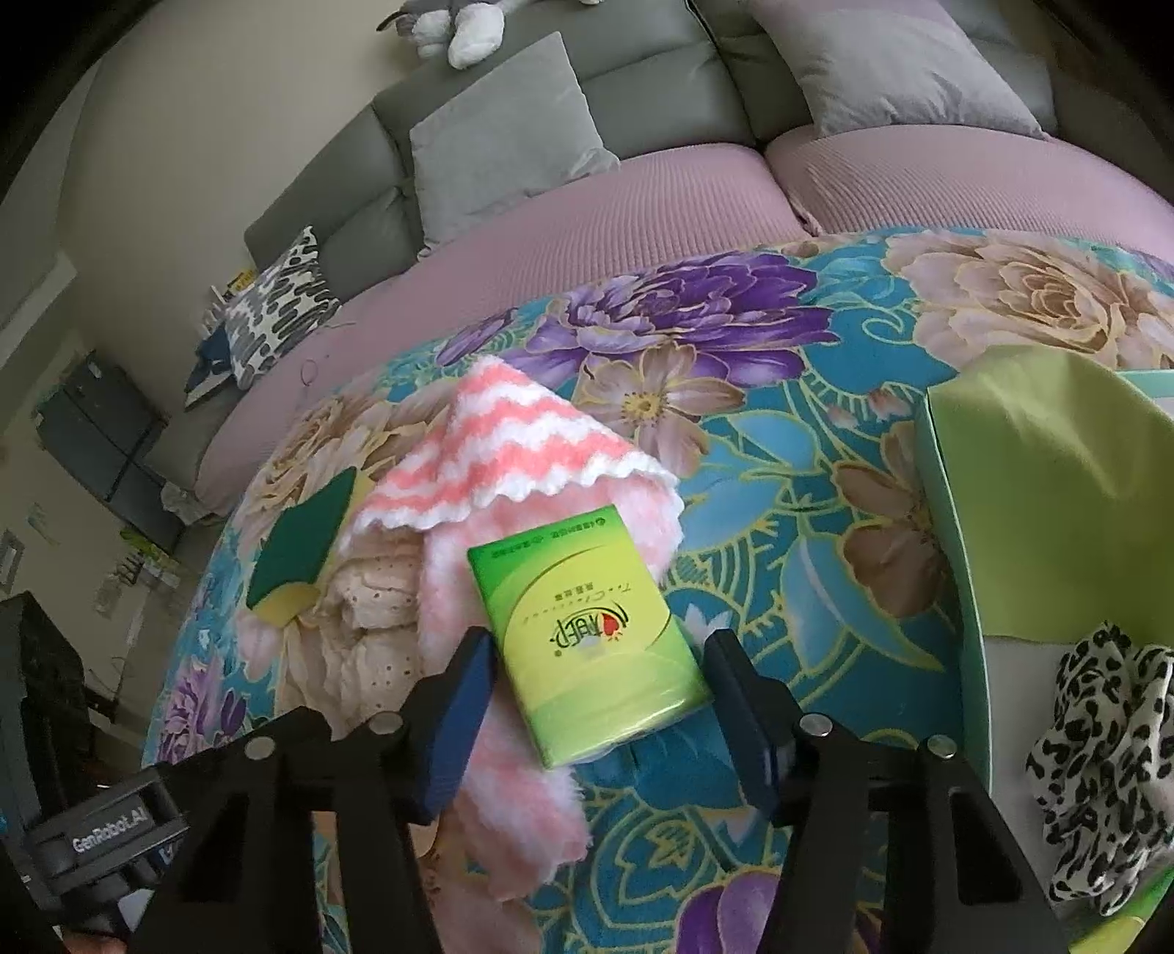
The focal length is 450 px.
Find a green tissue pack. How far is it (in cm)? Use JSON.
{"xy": [588, 632], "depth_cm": 10.9}
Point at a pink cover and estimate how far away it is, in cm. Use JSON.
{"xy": [588, 213], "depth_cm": 43.3}
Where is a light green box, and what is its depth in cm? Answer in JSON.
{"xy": [966, 649], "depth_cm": 8.0}
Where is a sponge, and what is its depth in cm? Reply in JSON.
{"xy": [301, 544], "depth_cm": 20.7}
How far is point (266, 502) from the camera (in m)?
0.349
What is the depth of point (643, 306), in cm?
25.4
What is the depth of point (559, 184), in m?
0.579
